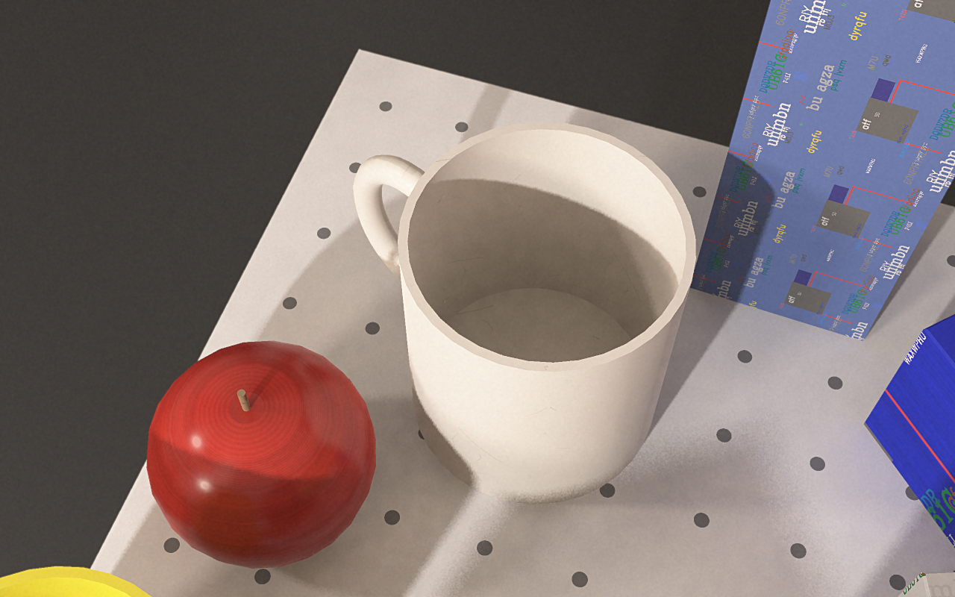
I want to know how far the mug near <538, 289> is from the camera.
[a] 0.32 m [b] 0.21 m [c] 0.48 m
[c]
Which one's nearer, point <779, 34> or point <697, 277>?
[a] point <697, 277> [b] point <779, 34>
[b]
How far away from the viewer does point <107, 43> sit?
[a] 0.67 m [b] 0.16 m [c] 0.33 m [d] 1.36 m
[d]
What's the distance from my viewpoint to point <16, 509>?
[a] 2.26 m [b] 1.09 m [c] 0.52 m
[b]
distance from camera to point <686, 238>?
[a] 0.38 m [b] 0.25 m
[a]
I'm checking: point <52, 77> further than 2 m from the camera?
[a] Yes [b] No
[b]
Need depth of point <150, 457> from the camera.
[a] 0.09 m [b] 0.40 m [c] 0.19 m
[b]
